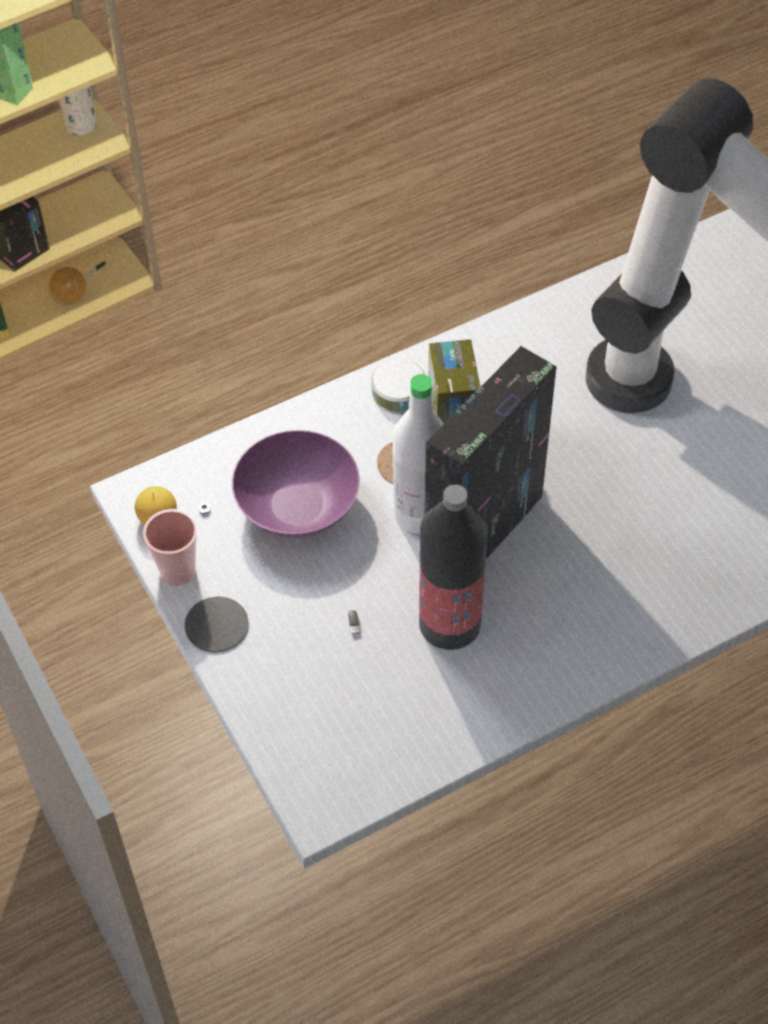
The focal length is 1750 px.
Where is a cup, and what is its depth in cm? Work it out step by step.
Position in the image: (172, 545)
Edges: (170, 510), (170, 584)
Apparent size = 584 - 510 = 74 px
True size ≈ 10.8 cm
Depth = focal length × true size / apparent size = 1750 × 10.8 / 74 = 255.4 cm
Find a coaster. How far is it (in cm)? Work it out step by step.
Position in the image: (216, 624)
Edges: (184, 624), (248, 624)
Apparent size = 248 - 184 = 64 px
True size ≈ 9.0 cm
Depth = focal length × true size / apparent size = 1750 × 9.0 / 64 = 246.1 cm
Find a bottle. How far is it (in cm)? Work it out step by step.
Position in the image: (452, 571)
Edges: (419, 566), (484, 568)
Apparent size = √((484 - 419)² + (568 - 566)²) = 65 px
True size ≈ 8.6 cm
Depth = focal length × true size / apparent size = 1750 × 8.6 / 65 = 231.5 cm
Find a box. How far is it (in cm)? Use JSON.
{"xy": [497, 445], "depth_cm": 231.1}
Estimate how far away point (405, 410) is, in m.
2.675
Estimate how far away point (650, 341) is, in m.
2.525
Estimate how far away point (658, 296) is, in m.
2.493
